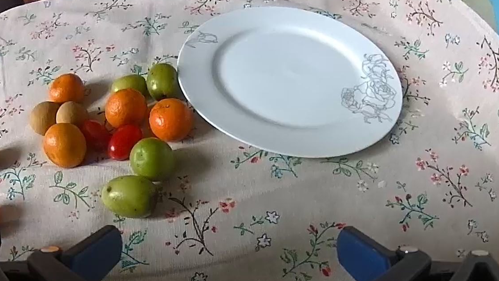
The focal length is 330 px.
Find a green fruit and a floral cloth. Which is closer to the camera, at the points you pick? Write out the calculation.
Green fruit: pixel (131, 196), depth ≈ 19.3 cm
Floral cloth: pixel (479, 164), depth ≈ 23.7 cm
Compare the depths: 19.3 < 23.7
Closer to the camera: green fruit
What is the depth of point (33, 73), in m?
0.302
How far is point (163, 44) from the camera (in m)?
0.324
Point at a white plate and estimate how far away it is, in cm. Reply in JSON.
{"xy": [289, 81], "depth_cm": 28.7}
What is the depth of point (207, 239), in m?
0.201
